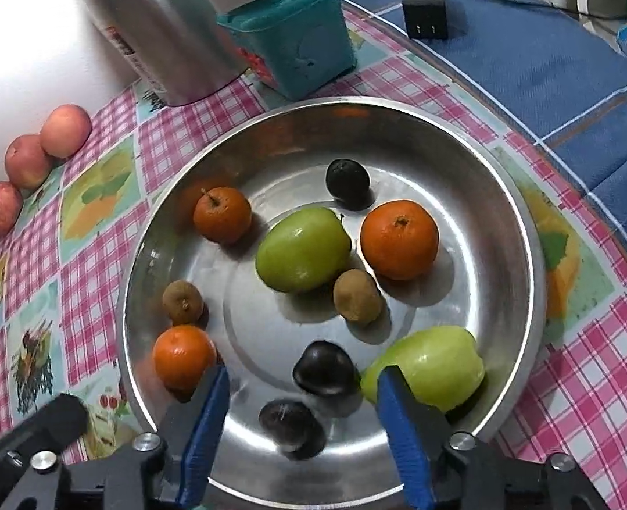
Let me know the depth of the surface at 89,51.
~13.8 inches.
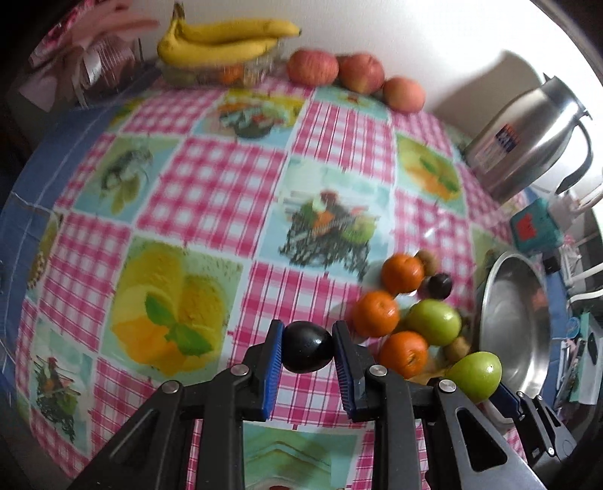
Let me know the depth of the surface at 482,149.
~10.5 inches.
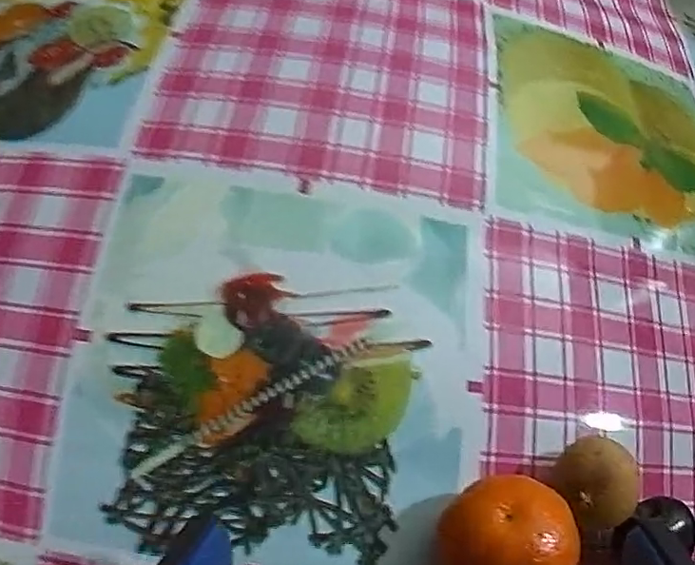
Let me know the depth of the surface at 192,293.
~6.8 inches.
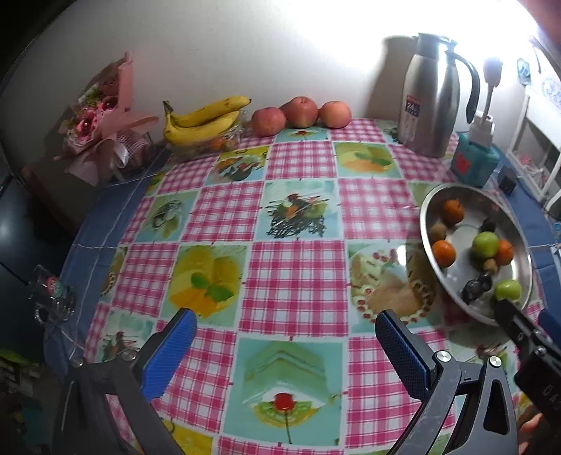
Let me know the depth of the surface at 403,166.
~13.5 inches.
